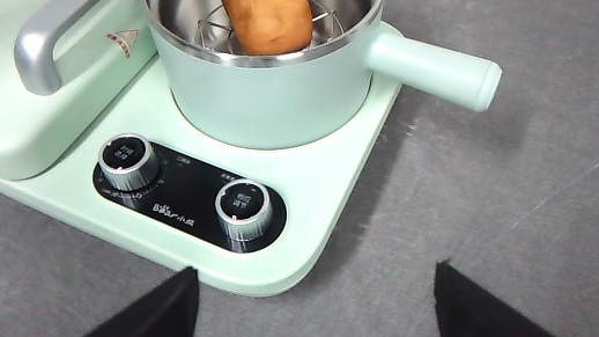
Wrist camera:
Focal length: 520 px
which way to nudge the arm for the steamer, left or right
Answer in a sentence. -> To center on the steamer, the arm must translate left.
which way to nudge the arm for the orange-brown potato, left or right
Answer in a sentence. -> To center on the orange-brown potato, the arm must translate left.
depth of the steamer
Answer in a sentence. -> The steamer is at a depth of 320 millimeters.
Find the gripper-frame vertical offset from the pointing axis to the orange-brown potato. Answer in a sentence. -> The up/down move of the end effector in its own frame that lines it up with the orange-brown potato is 43 millimeters up.
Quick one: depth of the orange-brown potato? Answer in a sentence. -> The orange-brown potato has a depth from the camera of 328 millimeters.
